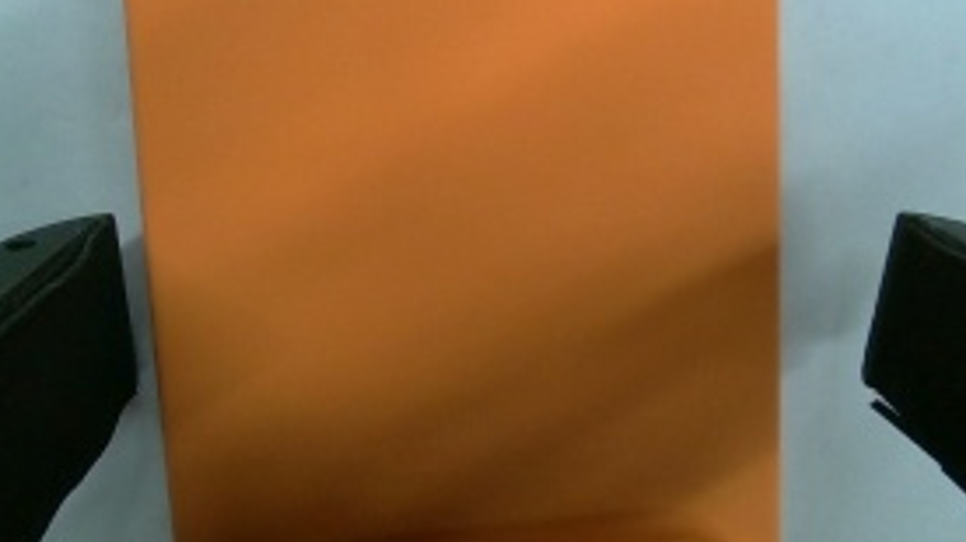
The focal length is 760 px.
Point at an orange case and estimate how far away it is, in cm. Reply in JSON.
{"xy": [453, 5], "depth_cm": 7.8}
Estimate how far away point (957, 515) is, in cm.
11.3
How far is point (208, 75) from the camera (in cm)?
7.7
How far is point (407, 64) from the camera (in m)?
0.078
